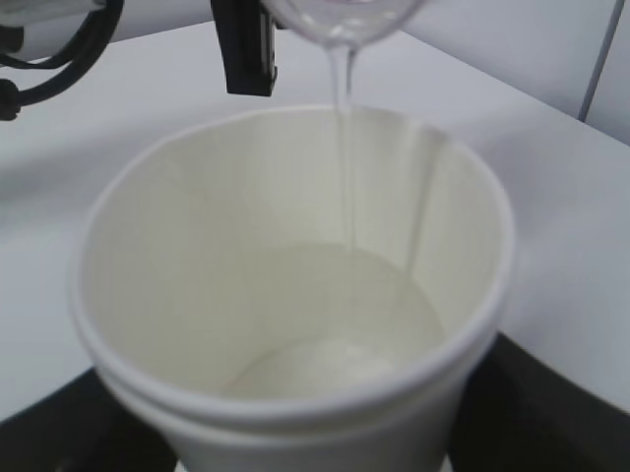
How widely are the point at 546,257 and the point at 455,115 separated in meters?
0.177

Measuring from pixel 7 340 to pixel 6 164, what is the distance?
213 millimetres

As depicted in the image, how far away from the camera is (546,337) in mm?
241

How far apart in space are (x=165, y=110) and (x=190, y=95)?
3.4cm

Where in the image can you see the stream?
(345, 147)

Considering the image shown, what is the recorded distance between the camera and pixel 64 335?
0.268 meters

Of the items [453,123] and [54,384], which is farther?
[453,123]

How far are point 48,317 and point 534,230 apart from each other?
0.963 ft

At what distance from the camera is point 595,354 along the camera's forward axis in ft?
0.762

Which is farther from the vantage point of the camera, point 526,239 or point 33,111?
point 33,111

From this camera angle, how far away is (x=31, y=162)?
419 mm

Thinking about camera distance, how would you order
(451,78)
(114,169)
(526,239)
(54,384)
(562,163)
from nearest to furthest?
(54,384) < (526,239) < (562,163) < (114,169) < (451,78)

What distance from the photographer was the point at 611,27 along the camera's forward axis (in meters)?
0.358

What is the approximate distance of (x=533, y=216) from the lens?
311mm

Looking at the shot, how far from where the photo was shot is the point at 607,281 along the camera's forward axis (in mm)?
265

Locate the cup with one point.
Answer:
(197,246)

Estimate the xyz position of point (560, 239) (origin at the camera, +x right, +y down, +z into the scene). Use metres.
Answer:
(0.147, 0.013, 0.294)

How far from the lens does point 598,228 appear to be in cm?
29.8

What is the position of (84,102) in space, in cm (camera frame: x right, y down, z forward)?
(-24.2, -12.0, 50.6)
